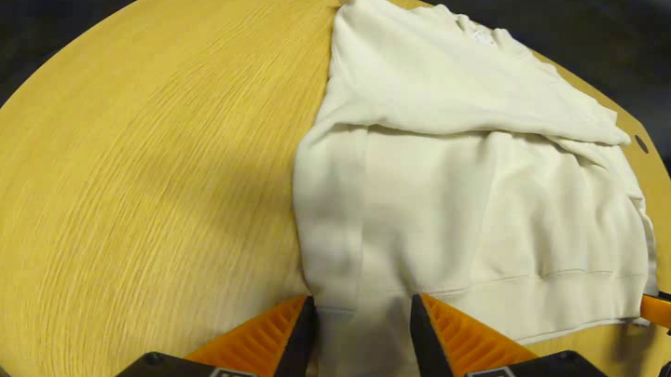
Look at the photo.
> For this image, determine the depth of the spot at pixel (122, 112).
about 7.2 inches
> Estimate the camera's range to the spot at pixel (397, 316).
about 5.6 inches
> For this image, determine the depth of the spot at pixel (260, 178).
about 6.9 inches
> Range to the spot at pixel (273, 115)?
about 8.0 inches
